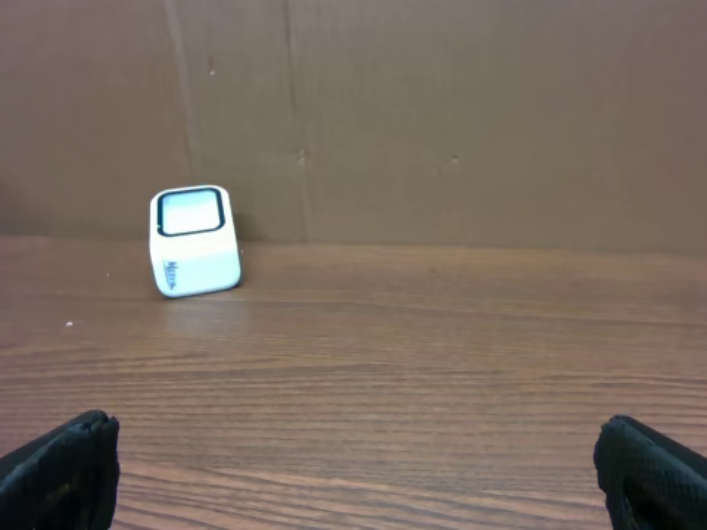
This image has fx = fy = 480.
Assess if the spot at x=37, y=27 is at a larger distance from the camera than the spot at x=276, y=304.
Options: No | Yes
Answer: Yes
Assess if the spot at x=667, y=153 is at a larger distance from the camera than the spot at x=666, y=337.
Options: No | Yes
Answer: Yes
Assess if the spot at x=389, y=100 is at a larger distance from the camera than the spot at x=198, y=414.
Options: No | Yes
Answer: Yes
